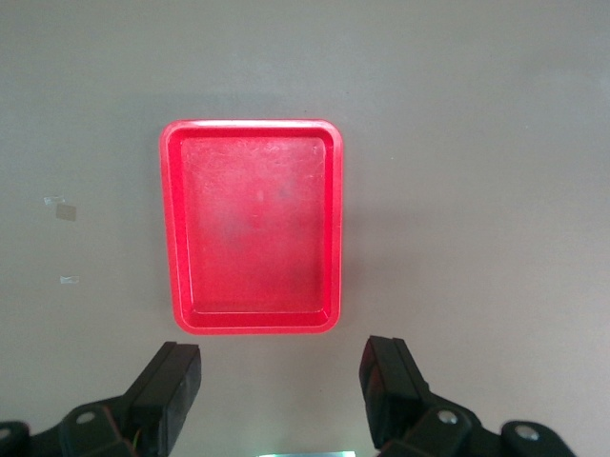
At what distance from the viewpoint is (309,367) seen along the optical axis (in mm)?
640

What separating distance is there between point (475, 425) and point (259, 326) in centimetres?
47.5

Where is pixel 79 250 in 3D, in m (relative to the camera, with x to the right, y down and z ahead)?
(-0.366, 0.034, 0.588)

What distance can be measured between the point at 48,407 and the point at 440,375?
0.697 meters

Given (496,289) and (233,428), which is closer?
(496,289)

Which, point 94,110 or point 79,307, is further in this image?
point 79,307

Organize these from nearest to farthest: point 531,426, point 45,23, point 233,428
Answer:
point 531,426, point 45,23, point 233,428

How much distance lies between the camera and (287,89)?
543 mm

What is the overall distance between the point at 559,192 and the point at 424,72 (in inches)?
11.41

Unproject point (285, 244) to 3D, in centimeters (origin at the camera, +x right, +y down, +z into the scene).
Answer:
(-3.5, 2.3, 59.1)

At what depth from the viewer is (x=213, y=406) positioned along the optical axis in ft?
2.138

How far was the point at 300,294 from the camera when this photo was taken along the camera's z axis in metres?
0.610

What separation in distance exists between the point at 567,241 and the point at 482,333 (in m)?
0.206

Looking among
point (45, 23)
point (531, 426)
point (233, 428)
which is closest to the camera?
point (531, 426)

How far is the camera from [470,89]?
0.547 meters

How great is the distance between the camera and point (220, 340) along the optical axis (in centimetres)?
62.5

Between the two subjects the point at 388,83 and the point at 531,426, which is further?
the point at 388,83

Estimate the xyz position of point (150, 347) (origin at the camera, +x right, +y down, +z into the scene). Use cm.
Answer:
(-26.8, 20.0, 62.6)

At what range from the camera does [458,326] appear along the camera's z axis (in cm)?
63.0

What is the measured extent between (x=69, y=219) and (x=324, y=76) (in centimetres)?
45.3

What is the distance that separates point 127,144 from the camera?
554 mm

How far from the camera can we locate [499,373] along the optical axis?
65.2cm

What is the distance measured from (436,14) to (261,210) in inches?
15.08
